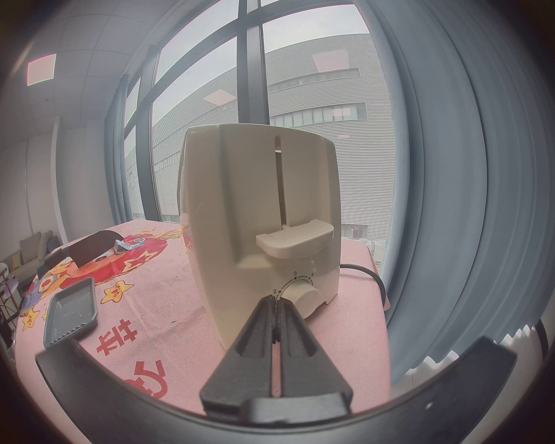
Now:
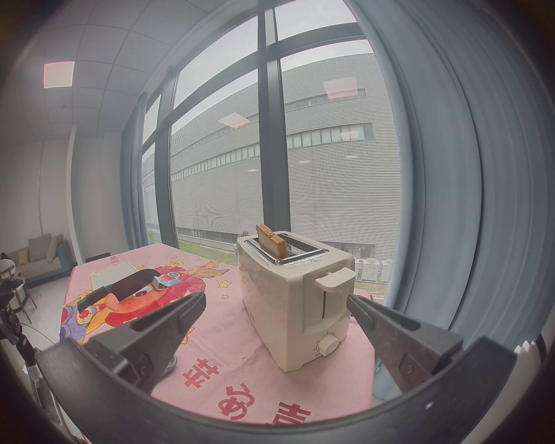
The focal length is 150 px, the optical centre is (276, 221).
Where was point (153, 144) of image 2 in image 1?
[134, 127]
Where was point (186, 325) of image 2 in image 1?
on the gripper
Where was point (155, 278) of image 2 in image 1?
[117, 242]
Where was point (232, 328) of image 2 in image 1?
[176, 285]
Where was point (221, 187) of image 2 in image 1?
hidden
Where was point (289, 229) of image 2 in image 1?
hidden
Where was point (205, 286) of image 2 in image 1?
[166, 245]
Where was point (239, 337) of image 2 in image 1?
[180, 296]
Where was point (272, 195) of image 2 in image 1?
hidden
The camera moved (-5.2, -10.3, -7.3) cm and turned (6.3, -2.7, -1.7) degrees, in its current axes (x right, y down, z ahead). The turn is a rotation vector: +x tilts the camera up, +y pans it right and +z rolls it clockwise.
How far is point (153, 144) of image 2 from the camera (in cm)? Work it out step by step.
Match in image 1: (134, 127)
Lens distortion: too large to triangulate
Depth by eye ~ 158.3 cm
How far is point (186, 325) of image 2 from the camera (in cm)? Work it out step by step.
Match in image 1: it moves with the camera, so can't triangulate
Depth by eye ~ 6.8 cm
